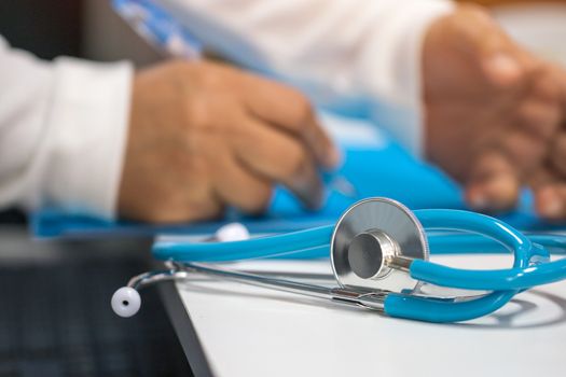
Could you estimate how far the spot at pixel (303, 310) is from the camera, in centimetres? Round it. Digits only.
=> 54
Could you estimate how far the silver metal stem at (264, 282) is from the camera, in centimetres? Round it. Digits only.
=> 57
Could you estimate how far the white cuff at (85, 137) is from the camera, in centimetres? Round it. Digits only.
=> 88
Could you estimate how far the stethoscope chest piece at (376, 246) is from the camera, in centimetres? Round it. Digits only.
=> 53
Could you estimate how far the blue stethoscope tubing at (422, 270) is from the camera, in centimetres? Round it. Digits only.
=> 51
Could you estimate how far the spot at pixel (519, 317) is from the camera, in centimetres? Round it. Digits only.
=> 54
